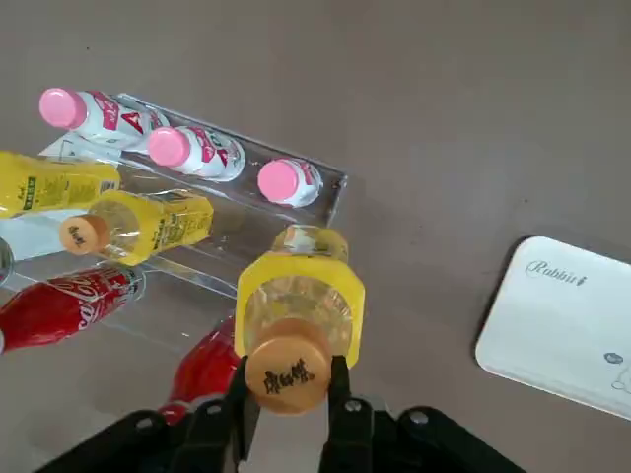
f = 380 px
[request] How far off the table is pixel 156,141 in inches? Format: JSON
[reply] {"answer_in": 7.7}
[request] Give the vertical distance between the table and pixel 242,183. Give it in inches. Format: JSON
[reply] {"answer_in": 0.0}
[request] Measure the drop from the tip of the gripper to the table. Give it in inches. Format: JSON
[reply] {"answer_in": 17.0}
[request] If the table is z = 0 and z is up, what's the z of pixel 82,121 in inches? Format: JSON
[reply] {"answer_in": 7.1}
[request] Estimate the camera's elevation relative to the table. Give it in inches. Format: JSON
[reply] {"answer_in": 22.8}
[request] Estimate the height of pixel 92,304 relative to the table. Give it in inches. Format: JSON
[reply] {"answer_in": 10.9}
